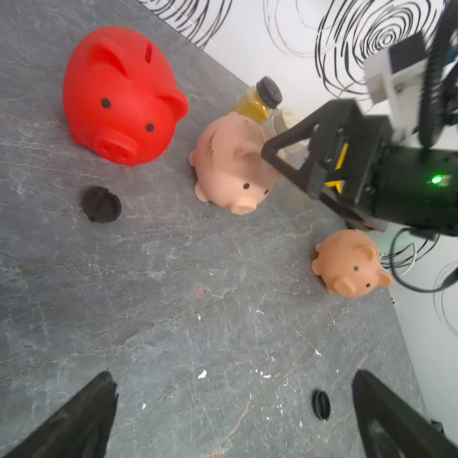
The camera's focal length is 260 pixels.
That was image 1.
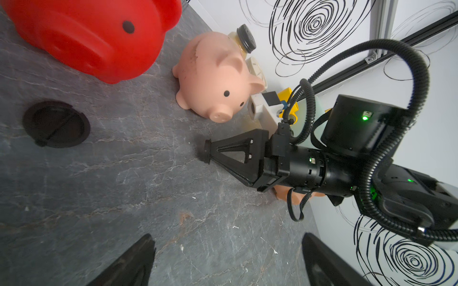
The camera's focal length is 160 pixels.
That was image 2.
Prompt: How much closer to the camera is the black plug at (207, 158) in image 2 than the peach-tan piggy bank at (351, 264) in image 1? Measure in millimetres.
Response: 183

